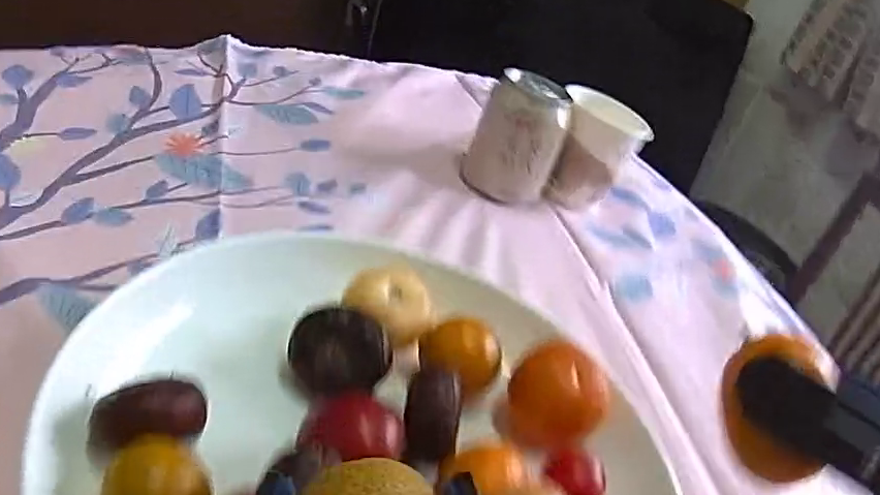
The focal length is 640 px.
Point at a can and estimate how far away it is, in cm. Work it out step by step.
Location: (515, 148)
Opposite edges: (478, 122), (559, 154)
Apparent size = √((559 − 478)² + (154 − 122)²) = 87 px
Actual size ≈ 6.4 cm
Depth = focal length × actual size / apparent size = 640 × 6.4 / 87 = 47.1 cm
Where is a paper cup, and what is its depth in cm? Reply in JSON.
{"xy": [607, 129], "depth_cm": 43.5}
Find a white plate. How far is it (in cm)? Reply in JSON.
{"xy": [211, 315], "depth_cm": 27.4}
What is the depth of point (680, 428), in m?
0.326
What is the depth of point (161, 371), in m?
0.251
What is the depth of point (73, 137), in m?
0.388
